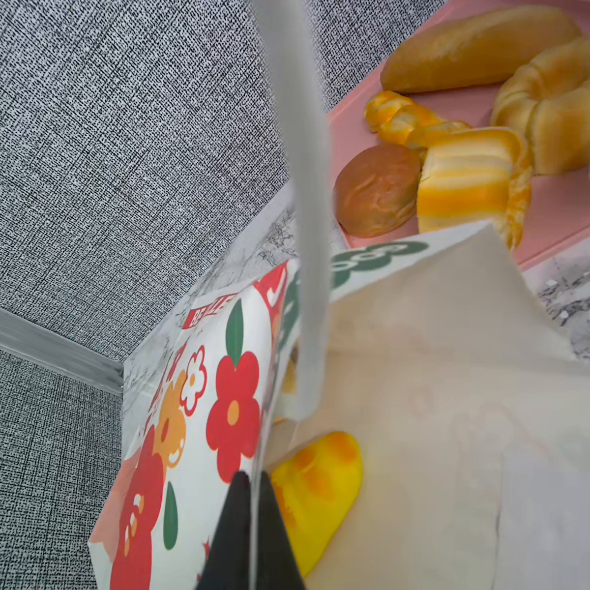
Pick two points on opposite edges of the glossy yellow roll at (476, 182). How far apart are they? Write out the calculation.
Actual size ≈ 7.1 cm
Edges: (422, 172), (530, 192)
Size in pixels = √((530 - 422)² + (192 - 172)²) = 110 px
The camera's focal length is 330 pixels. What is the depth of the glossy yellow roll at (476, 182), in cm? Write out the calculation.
Distance = focal length × actual size / size in pixels = 330 × 7.1 / 110 = 21.3 cm
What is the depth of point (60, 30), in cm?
39.8
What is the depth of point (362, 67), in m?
0.51
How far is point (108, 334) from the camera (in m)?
0.64
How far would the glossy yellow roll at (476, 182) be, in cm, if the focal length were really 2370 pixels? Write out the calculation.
Distance = focal length × actual size / size in pixels = 2370 × 7.1 / 110 = 153.0 cm
